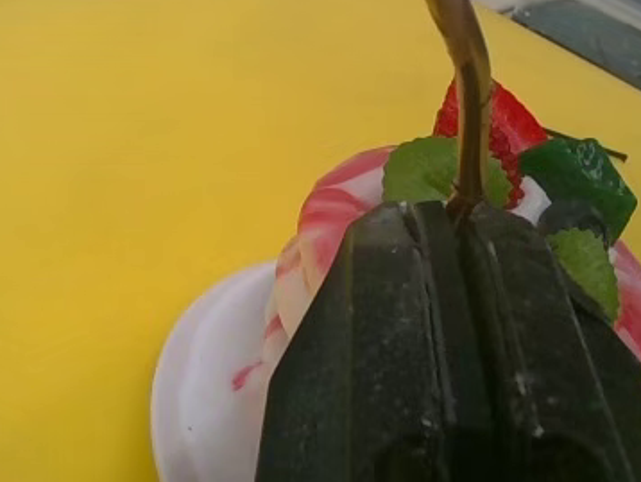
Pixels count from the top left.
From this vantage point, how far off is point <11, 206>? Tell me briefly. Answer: Roughly 223 mm from the viewpoint.
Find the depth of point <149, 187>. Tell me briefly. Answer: The depth is 246 mm.
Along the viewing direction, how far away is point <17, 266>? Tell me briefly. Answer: That's 207 mm.
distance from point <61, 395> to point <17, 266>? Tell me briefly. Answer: Straight line: 46 mm.
